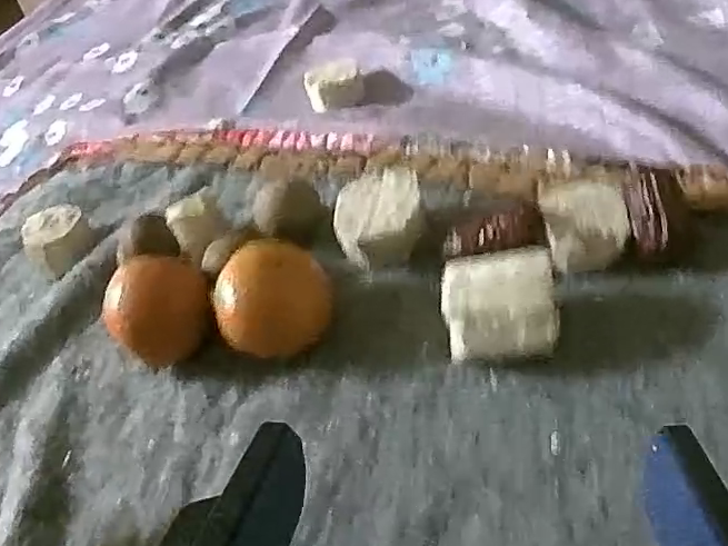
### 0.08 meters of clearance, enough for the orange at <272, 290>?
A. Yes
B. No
A.

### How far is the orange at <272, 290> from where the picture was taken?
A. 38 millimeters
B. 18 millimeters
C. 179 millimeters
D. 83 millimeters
C.

